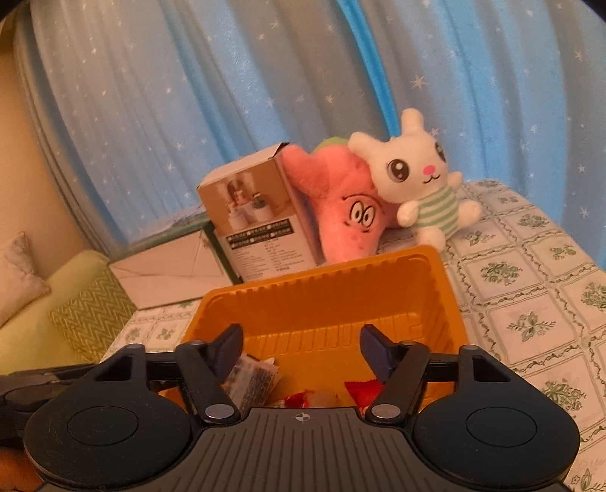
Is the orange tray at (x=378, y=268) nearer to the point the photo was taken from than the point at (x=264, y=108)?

Yep

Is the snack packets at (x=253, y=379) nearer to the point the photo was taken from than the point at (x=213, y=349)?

Nope

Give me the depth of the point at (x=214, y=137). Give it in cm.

71.0 cm

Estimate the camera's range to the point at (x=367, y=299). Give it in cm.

28.9 cm

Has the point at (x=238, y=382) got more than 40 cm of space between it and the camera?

Nope

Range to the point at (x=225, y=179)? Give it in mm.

384 mm

